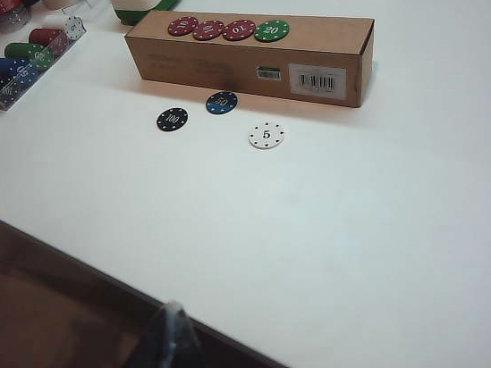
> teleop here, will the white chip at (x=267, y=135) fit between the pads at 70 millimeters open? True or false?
True.
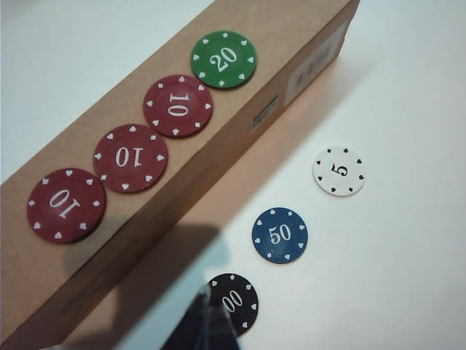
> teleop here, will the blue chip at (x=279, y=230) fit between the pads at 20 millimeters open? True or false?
False.
